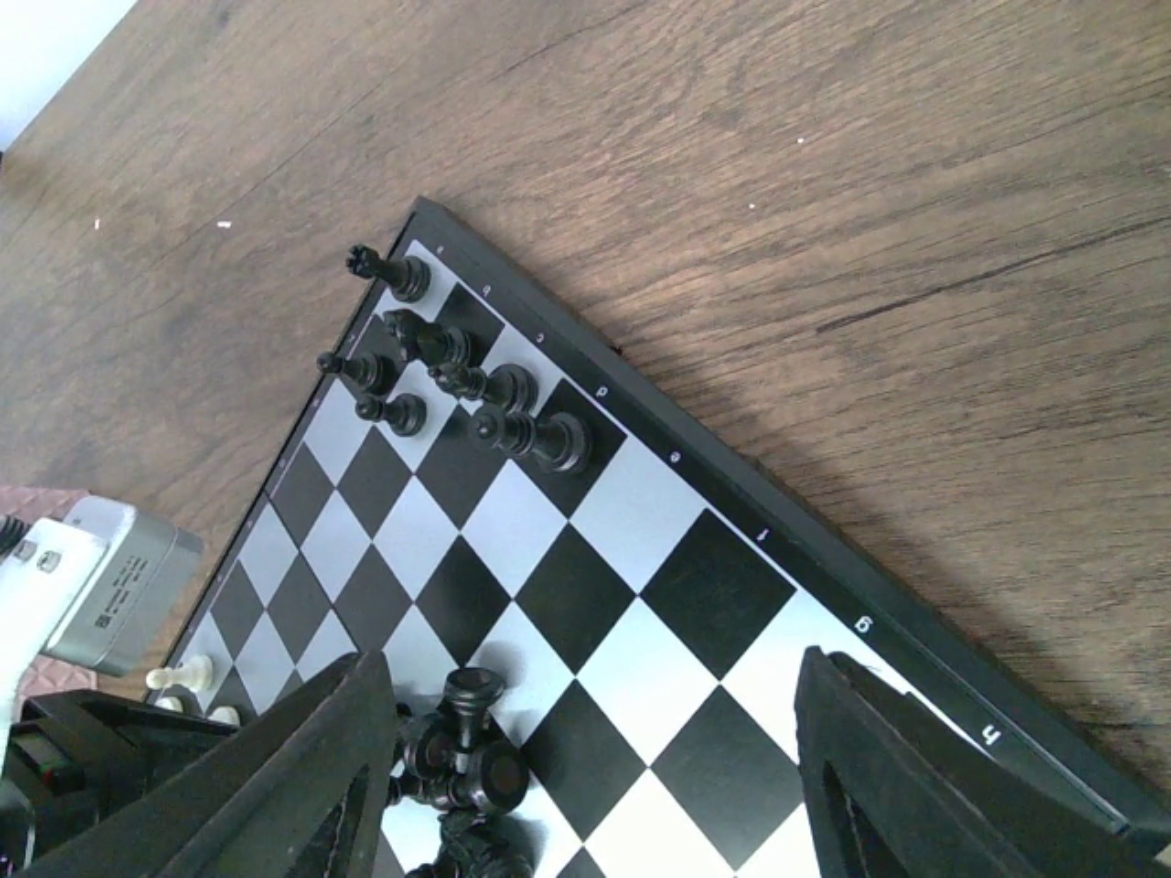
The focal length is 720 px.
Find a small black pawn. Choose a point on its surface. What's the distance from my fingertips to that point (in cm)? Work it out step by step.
Where the fingertips would meet: pixel (593, 696), depth ~ 9.5 cm
Small black pawn: pixel (408, 275), depth ~ 25.9 cm
Ahead = object depth - fingertip depth = 25.9 - 9.5 = 16.4 cm
Right of the fingertips ~ -6.4 cm
Down from the fingertips ~ -9.4 cm
Total distance = sqrt(ahead**2 + right**2 + down**2) = sqrt(16.4**2 + (-6.4)**2 + (-9.4)**2) = 20.0 cm
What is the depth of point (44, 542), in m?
0.188
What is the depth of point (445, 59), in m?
0.303
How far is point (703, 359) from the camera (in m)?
0.213
